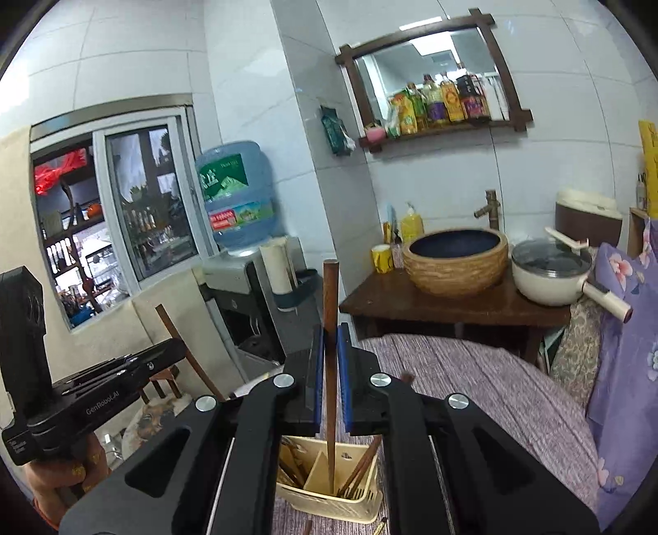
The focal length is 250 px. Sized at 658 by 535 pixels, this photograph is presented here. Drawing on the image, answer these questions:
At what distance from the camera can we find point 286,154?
0.851 meters

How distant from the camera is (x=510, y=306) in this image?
0.580 metres

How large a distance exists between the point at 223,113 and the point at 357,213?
2.598 feet

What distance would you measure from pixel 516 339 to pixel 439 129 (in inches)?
30.76

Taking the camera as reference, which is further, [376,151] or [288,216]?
[376,151]

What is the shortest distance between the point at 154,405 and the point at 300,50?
1.449 metres

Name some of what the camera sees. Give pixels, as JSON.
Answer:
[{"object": "caddy", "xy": [329, 494]}]

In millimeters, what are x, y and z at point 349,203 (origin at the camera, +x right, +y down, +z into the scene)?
(81, -250, 978)

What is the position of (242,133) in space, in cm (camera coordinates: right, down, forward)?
(-37.1, -56.8, 93.2)

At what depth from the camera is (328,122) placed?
32.69 inches

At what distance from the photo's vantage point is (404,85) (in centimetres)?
84.7

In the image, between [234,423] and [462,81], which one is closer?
[234,423]

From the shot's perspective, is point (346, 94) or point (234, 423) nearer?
point (234, 423)

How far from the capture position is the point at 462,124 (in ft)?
2.403

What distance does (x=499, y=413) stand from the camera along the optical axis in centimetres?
31.2

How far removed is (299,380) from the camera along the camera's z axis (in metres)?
0.083

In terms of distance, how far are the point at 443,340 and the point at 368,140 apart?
83.3cm

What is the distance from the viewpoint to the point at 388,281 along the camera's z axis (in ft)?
3.239
